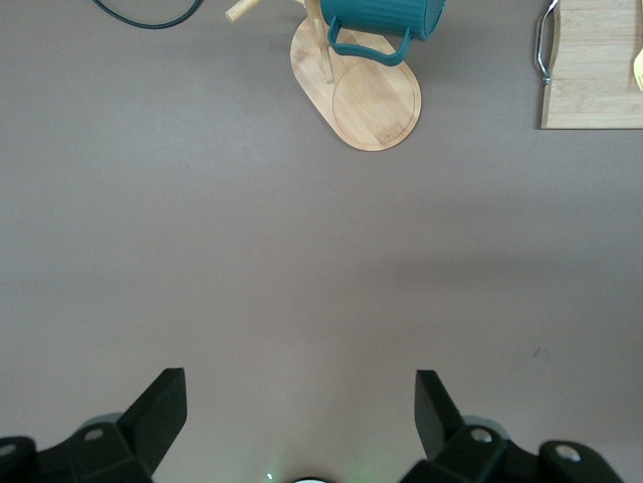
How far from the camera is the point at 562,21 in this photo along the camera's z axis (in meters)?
0.533

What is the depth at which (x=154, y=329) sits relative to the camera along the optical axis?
25.85 inches

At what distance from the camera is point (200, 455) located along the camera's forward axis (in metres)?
0.703

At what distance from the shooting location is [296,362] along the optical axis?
26.04 inches

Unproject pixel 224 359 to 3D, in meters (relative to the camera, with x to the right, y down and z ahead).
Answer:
(-0.171, 0.194, 0.664)

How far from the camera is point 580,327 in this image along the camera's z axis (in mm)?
635

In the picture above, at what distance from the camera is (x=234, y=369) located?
667 mm

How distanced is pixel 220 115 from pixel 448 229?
1.286 feet

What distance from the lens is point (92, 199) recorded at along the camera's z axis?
616 mm

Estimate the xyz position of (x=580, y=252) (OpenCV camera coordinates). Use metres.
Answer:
(0.404, 0.010, 0.611)

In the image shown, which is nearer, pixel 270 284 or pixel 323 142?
pixel 323 142

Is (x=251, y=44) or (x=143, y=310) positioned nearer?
(x=251, y=44)

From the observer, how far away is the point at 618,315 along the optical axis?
62.9 centimetres

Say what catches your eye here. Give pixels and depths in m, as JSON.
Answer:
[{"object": "cup", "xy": [387, 18], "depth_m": 0.337}]

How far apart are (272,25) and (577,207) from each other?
1.754 feet

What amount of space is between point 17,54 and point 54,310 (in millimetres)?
401

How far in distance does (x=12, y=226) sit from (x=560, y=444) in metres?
0.780
